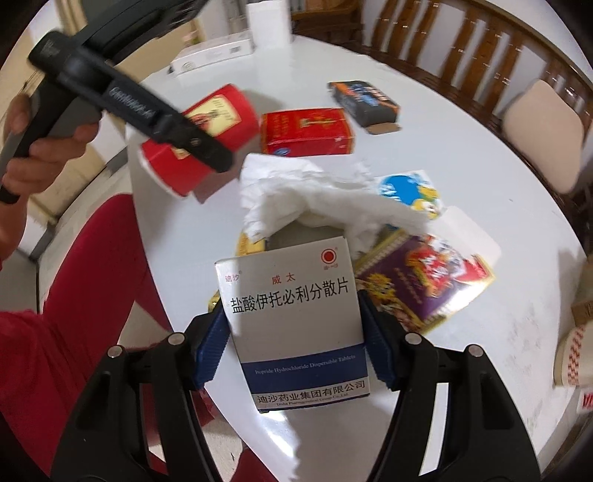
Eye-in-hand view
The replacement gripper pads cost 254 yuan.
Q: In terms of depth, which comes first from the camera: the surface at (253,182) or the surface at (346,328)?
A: The surface at (346,328).
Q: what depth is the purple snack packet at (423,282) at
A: 108 mm.
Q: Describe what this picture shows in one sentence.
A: A black gripper holds a white and blue box with Chinese writing above a white table scattered with packages, while a hand at the left holds another black gripping tool near a red cylindrical container.
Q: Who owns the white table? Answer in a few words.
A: Can't tell from the photo.
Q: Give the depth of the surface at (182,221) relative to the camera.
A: 192 mm.
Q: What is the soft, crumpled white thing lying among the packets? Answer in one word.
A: Tissue
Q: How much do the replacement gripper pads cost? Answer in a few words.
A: 254 yuan
